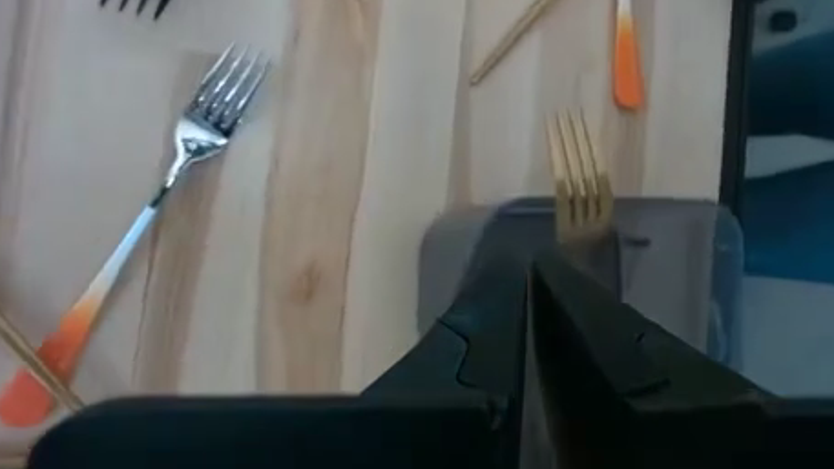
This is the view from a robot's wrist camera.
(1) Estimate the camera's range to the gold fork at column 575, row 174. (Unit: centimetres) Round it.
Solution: It's roughly 23 cm from the lens.
